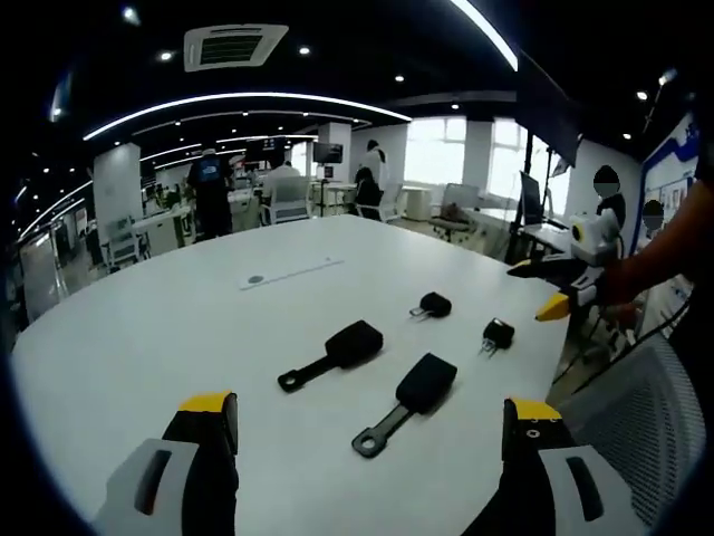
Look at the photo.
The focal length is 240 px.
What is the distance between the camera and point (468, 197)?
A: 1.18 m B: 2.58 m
B
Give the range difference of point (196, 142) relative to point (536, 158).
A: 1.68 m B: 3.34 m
A
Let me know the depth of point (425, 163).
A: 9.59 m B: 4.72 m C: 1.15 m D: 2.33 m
B
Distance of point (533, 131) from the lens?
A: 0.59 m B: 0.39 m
A
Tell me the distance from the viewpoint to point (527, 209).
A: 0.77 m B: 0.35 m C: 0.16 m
A
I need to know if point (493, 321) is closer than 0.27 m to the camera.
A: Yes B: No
B
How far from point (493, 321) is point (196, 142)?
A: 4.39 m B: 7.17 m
B
